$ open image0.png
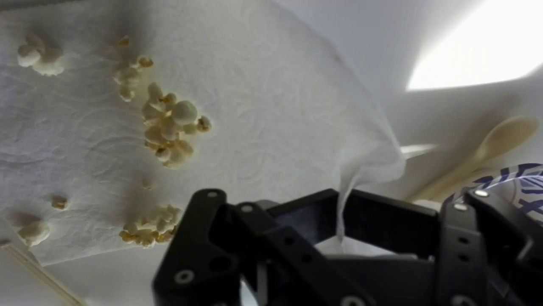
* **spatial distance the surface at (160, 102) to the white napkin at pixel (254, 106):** 0.06 metres
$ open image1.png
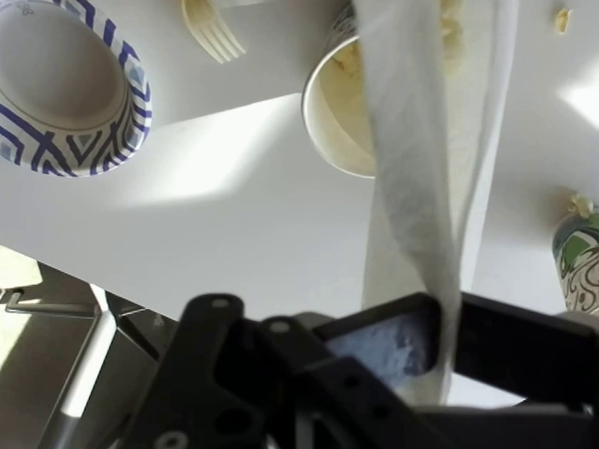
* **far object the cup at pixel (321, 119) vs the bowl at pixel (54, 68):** the bowl
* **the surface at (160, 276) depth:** 0.55 metres
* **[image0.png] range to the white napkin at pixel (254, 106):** 0.22 metres
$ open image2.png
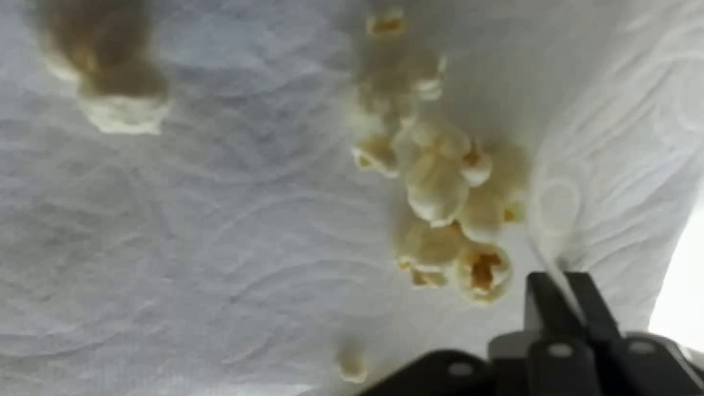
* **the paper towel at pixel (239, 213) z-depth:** 0.16 metres
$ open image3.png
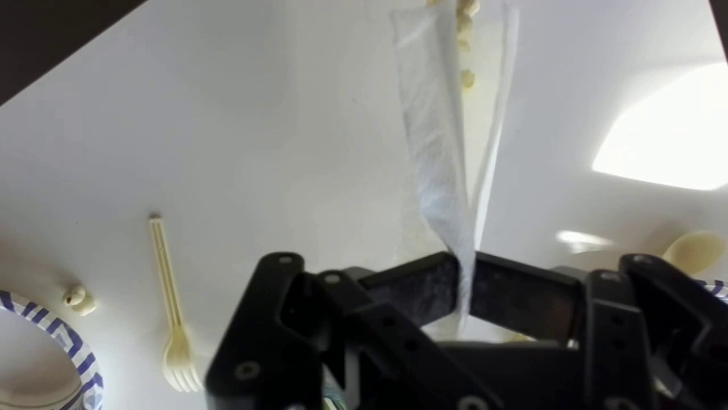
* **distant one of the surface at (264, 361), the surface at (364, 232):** the surface at (364, 232)
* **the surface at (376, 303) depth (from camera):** 0.11 metres
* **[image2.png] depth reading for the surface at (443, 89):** 0.16 metres
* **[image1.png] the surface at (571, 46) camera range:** 0.36 metres
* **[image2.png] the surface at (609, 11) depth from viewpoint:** 0.16 metres
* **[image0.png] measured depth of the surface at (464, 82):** 0.22 metres
